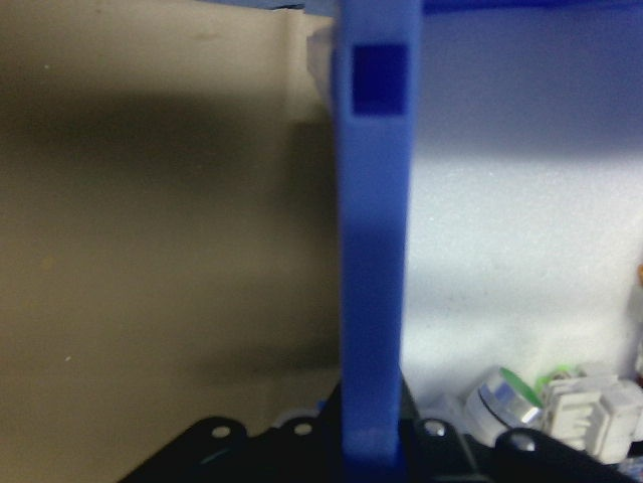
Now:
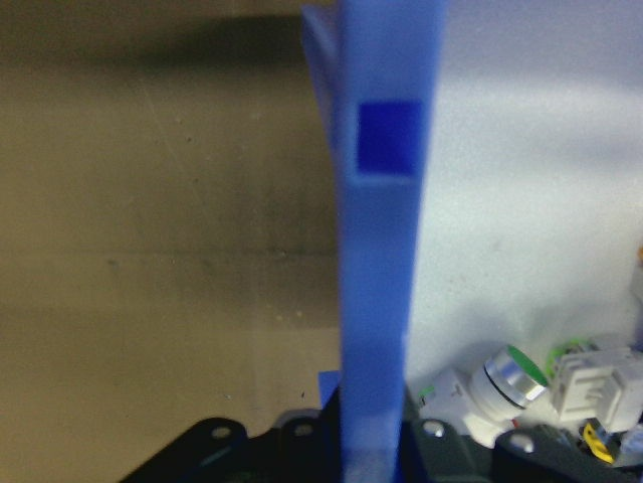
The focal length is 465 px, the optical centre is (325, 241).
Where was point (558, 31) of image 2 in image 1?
out of view
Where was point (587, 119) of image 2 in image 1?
out of view
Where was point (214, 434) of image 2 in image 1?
on the gripper
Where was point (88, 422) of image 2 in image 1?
out of view
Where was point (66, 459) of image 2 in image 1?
out of view
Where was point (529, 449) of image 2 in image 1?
on the gripper
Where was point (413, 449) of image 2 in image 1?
on the gripper
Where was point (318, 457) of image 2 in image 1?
on the gripper
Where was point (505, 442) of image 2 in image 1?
on the gripper
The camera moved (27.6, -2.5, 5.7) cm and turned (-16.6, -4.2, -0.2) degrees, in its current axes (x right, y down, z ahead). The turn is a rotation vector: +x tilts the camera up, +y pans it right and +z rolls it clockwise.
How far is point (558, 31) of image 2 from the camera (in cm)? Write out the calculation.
In image 1: out of view, so can't triangulate
Depth: about 20.4 cm
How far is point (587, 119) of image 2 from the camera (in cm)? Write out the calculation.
In image 1: out of view, so can't triangulate
Depth: about 21.9 cm
